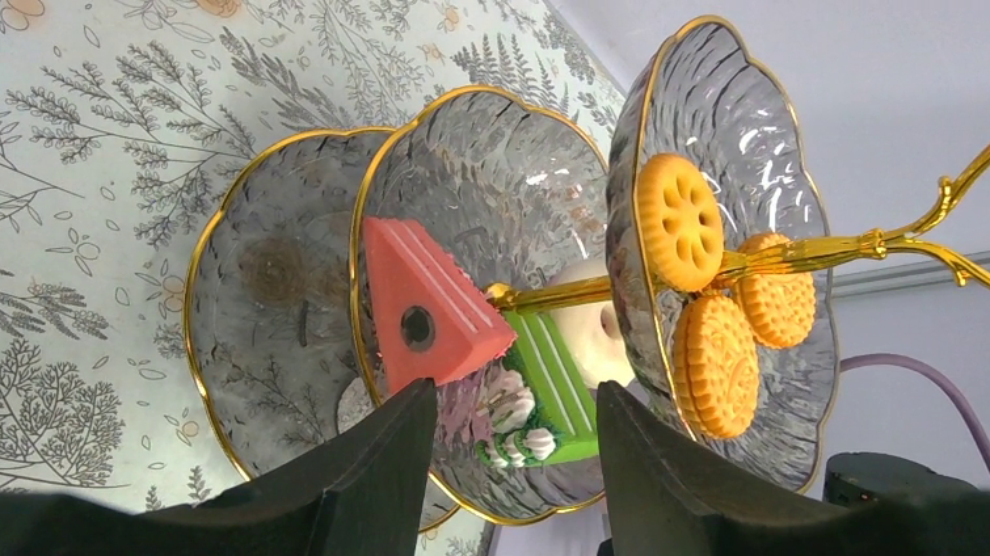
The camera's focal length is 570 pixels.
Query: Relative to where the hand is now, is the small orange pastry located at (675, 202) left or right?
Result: Right.
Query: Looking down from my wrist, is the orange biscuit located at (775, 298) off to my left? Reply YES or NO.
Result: NO.
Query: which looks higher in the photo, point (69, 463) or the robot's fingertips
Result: The robot's fingertips.
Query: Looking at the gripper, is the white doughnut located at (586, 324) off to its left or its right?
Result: Right.
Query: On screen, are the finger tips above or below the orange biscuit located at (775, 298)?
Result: Below.
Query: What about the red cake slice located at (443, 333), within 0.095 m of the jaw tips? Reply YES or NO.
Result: YES.
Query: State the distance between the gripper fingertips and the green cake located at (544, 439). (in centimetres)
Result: ~8.3 cm.
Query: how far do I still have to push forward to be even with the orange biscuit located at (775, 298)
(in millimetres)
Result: ~65 mm.
